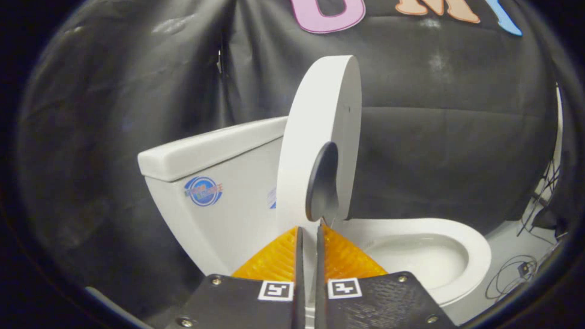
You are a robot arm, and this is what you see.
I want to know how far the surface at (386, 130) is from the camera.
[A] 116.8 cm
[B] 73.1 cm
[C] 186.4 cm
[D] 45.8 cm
D
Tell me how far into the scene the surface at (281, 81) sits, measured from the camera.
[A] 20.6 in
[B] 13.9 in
A
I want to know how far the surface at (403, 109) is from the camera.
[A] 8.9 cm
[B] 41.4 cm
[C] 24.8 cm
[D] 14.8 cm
B
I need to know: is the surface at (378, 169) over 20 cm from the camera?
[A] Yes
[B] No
A
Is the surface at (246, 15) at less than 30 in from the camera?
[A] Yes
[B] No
A
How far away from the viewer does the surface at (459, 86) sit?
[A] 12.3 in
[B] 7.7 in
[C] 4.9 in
A
